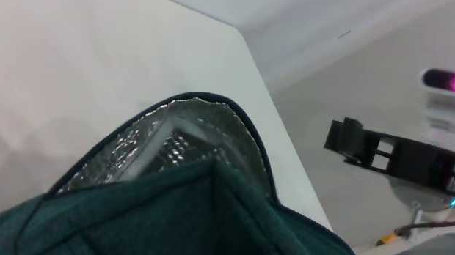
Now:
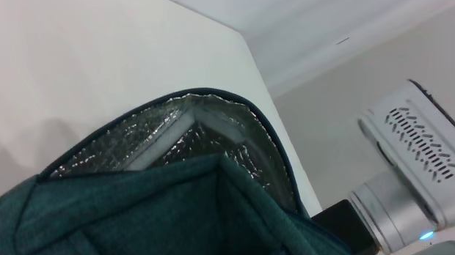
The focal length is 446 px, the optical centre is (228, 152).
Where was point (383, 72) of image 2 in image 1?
[382, 65]
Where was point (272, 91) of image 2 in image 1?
[271, 85]
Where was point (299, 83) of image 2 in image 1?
[299, 77]
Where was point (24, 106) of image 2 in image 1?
[18, 111]
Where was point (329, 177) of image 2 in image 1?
[329, 171]
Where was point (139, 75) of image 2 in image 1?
[135, 75]
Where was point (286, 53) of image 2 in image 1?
[284, 48]
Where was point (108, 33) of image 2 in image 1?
[103, 34]
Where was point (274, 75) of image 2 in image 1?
[273, 69]
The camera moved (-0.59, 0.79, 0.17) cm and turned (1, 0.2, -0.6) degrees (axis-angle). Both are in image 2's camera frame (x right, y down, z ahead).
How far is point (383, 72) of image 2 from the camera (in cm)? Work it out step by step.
Match in image 1: (382, 65)
Lens distortion: small
Corrected for the turn = (382, 65) rotated by (-1, -0.2, 0.6) degrees = (381, 75)
Parallax in y = 75 - 72 = 3 px, too small to triangulate
Estimated depth ≈ 153.1 cm
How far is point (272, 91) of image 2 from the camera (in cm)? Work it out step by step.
Match in image 1: (271, 85)
Lens distortion: small
Corrected for the turn = (271, 85) rotated by (-1, -0.2, 0.6) degrees = (270, 93)
Parallax in x = 270 - 272 = -2 px, too small to triangulate
Estimated depth ≈ 152.8 cm
